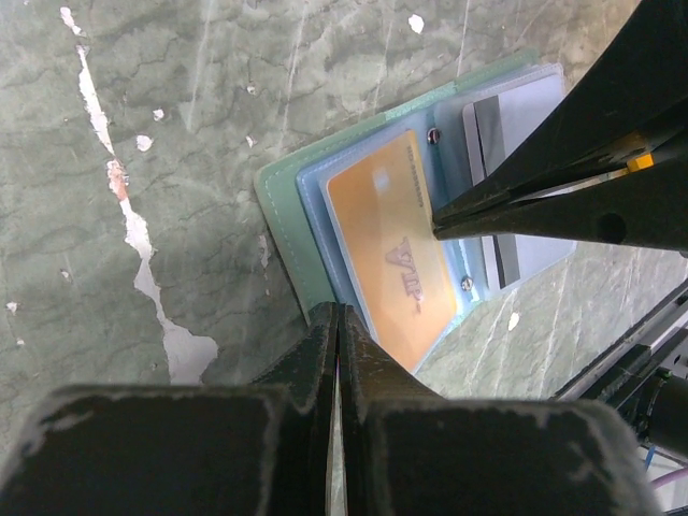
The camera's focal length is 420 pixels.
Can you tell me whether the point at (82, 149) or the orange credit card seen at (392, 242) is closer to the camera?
the point at (82, 149)

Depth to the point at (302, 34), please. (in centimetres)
approximately 13.4 centimetres

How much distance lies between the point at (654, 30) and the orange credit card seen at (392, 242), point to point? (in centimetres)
approximately 9.4 centimetres

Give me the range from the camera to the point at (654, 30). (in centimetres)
approximately 7.9 centimetres

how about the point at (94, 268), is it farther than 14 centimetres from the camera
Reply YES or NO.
NO

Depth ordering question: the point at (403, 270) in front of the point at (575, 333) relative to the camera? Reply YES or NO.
YES

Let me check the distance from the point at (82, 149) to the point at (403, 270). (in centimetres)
approximately 11.0 centimetres

